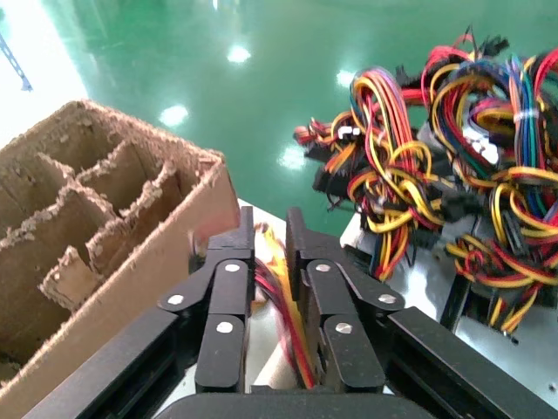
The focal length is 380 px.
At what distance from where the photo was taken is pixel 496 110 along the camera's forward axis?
9.41 inches

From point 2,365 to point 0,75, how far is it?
1855mm

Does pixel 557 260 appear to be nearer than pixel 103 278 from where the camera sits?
Yes

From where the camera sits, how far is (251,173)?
179.1 centimetres

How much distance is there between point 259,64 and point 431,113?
2.35 metres

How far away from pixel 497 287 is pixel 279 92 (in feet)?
7.08

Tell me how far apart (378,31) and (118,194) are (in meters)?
2.67

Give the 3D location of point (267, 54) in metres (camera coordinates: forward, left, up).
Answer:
(2.548, 0.085, 1.034)

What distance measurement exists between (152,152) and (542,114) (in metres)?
0.39

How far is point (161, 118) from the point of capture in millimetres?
2137

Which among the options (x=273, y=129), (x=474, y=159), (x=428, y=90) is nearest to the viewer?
(x=474, y=159)

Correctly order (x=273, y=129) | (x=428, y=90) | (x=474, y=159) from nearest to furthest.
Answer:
(x=474, y=159) < (x=428, y=90) < (x=273, y=129)

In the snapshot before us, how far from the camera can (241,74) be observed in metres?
2.40

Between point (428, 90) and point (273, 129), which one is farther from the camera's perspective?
point (273, 129)

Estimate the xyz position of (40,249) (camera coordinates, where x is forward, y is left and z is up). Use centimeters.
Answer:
(41.1, 27.4, -4.5)

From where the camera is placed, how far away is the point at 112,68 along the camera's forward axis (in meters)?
2.56

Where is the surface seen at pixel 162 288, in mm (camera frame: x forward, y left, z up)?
(379, 120, -81)

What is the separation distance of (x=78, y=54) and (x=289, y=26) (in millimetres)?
1599

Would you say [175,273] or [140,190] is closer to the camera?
[175,273]

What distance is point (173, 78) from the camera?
2.43 meters

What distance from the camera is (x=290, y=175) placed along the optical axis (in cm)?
176.9

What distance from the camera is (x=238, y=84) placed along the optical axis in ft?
7.63

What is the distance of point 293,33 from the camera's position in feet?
8.96
